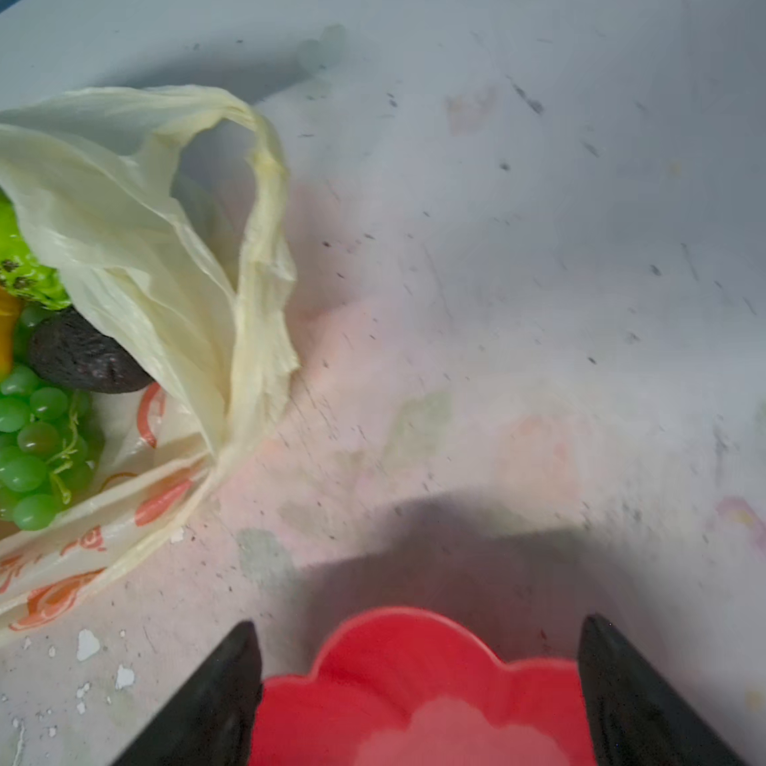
Prompt: Which side of the dark avocado near (x=82, y=353) would you tap to send it toward the middle of the picture, left or right?
Response: left

Prompt: If the image centre were the origin and the x-axis pointed right, would the dark avocado near (x=82, y=353)'s x value be negative or positive?
Response: negative

